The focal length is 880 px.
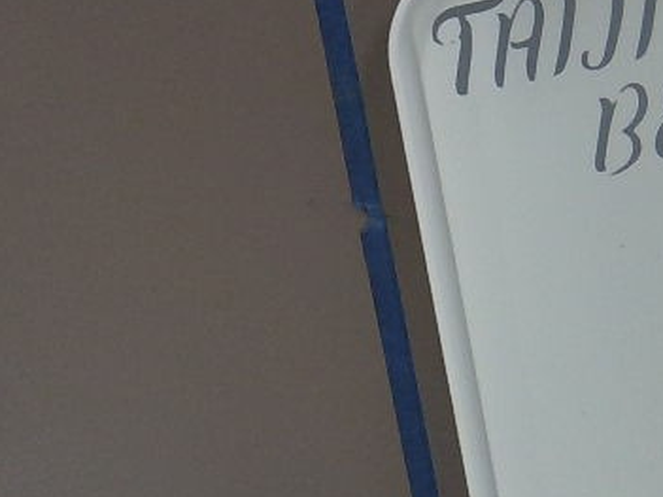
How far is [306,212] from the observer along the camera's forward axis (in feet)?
1.038

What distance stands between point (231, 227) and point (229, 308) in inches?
1.19

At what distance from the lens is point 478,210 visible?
31.4cm

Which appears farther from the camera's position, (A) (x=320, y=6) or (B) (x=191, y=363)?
(B) (x=191, y=363)

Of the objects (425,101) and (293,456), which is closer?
(425,101)

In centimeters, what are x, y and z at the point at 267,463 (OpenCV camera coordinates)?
(-2.4, 8.1, 33.1)

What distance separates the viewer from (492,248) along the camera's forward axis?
0.316 m

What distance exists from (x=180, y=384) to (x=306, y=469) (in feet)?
0.187

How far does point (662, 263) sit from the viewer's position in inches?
12.48

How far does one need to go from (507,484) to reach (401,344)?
0.065 meters

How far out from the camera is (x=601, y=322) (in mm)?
320

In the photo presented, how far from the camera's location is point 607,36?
1.000 feet

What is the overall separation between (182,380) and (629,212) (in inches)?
6.79

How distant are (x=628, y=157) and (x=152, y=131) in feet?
0.552

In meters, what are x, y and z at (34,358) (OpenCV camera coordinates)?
(-0.111, 0.041, 0.325)

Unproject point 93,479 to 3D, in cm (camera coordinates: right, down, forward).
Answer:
(-9.0, 8.7, 33.2)

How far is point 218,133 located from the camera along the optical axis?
1.023 ft

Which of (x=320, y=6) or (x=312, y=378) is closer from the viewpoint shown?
(x=320, y=6)

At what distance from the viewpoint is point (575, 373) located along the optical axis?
1.059ft

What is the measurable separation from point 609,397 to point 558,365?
0.022m

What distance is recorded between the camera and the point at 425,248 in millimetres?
312
